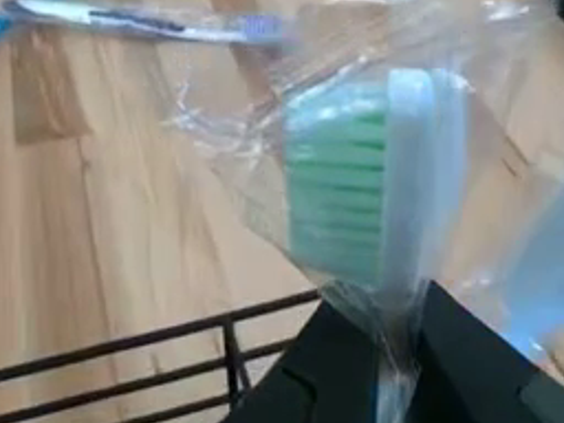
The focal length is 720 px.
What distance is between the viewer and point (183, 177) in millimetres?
376

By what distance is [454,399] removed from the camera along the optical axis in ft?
0.23

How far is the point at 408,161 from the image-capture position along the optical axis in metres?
0.09

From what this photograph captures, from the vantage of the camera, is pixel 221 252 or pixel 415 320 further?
pixel 221 252

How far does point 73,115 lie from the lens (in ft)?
1.34

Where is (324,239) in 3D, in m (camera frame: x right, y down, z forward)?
(0.006, 0.004, 0.096)

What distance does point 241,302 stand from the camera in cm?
32.4

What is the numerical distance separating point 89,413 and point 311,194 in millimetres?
224

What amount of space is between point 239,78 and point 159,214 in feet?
0.38

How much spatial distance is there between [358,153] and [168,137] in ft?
1.04

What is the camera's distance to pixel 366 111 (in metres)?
0.09

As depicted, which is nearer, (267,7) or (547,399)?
(547,399)

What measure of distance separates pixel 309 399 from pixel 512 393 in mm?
19

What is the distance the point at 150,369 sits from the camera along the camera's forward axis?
30.2 centimetres

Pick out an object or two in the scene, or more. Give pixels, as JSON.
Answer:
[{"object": "clear wrapper", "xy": [371, 194]}]

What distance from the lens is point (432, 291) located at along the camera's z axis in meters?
0.10

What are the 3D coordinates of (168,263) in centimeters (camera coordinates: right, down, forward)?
(-5.2, 2.4, 33.8)

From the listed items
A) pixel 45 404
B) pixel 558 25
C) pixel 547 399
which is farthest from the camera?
pixel 558 25
